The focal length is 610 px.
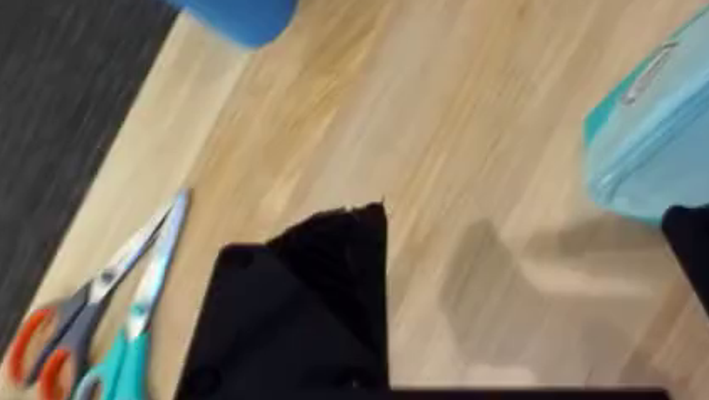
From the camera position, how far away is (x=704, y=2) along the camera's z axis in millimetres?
305

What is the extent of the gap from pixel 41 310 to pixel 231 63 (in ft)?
0.822

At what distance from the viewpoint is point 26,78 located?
2.125 meters

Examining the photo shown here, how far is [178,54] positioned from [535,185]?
0.994 feet

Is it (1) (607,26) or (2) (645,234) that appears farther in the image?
(1) (607,26)

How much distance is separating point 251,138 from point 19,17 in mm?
2148

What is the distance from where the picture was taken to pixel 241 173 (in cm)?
44.3

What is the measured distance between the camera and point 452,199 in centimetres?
36.1

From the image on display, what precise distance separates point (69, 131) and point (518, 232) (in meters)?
1.924

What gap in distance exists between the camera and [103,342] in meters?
0.486

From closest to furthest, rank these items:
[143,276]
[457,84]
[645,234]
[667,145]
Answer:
[667,145] < [645,234] < [457,84] < [143,276]

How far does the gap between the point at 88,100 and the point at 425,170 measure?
1.830 m

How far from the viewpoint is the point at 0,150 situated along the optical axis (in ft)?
7.028

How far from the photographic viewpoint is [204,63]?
0.475m

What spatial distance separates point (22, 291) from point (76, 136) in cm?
51.3

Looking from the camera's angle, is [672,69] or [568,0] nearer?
[672,69]

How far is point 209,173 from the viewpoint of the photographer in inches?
18.01

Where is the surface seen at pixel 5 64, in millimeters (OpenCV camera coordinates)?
(-1215, -475, 2191)

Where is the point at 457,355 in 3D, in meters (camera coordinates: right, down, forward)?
(0.059, 0.088, 0.349)

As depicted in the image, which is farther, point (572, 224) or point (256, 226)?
point (256, 226)

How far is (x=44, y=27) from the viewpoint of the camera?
210.9cm

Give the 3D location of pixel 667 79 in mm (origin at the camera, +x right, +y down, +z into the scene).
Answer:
(125, -48, 236)

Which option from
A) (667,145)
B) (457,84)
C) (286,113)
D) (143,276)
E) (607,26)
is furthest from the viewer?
(143,276)
